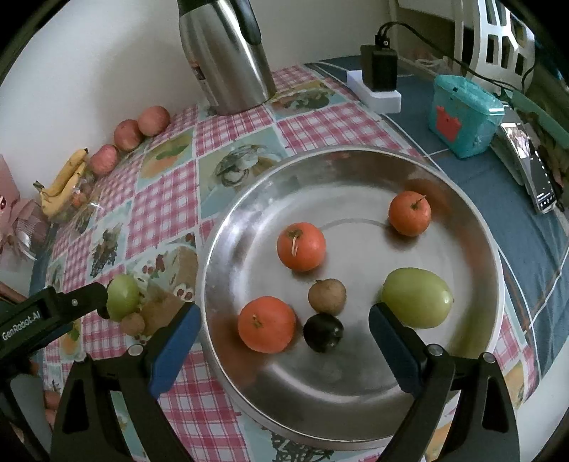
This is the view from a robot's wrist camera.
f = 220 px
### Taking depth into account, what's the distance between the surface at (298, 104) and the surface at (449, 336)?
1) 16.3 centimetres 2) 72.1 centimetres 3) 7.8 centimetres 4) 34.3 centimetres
4)

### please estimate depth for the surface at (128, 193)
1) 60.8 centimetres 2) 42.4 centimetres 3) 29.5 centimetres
3)

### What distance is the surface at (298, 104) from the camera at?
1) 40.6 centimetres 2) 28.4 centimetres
2)

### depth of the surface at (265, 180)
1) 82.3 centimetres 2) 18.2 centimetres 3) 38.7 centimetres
2)

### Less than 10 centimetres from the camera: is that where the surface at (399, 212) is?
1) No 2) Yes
1)

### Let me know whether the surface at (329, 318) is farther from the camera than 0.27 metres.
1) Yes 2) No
2)

